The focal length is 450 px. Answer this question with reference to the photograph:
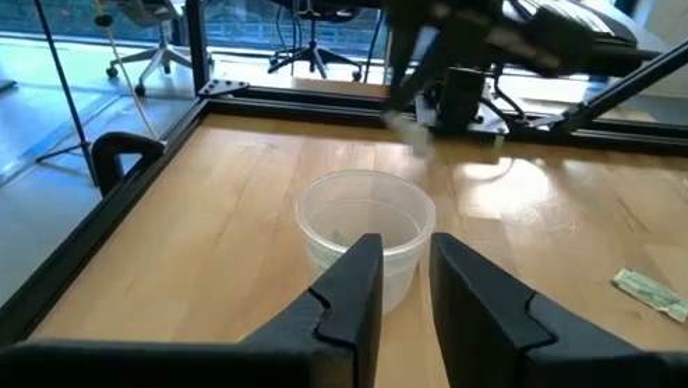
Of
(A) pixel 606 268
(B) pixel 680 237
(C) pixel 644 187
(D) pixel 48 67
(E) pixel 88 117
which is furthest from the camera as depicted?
(D) pixel 48 67

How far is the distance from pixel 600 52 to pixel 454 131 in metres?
0.430

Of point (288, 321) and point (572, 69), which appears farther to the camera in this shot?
point (572, 69)

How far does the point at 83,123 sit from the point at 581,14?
2283 millimetres

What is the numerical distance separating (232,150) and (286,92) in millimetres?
160

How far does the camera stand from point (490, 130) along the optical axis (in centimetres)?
61.5

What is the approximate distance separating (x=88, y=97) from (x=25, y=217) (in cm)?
111.3

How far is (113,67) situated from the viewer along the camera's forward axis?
290.1 centimetres

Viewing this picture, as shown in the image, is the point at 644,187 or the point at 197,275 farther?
the point at 644,187

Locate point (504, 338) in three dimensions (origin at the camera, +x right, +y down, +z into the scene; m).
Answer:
(0.022, 0.020, 0.062)

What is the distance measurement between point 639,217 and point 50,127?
2577 mm

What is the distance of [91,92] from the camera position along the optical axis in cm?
262.9

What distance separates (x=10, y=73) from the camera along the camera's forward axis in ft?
9.198

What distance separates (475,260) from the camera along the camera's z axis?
0.089 metres

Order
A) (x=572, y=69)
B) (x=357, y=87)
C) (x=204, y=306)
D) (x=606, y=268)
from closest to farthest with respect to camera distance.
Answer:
(x=572, y=69) → (x=204, y=306) → (x=606, y=268) → (x=357, y=87)

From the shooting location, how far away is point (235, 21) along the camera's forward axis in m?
3.301

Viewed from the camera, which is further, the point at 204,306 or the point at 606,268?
the point at 606,268

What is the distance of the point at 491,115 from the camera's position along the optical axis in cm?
64.4

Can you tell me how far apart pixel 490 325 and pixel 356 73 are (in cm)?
306.9

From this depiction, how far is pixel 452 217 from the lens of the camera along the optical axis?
48.2 centimetres

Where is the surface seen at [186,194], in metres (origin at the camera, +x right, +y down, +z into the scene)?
(-0.168, 0.000, 0.482)

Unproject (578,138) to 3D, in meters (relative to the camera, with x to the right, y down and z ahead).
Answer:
(0.329, -0.078, 0.624)

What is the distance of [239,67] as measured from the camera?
3.128 m
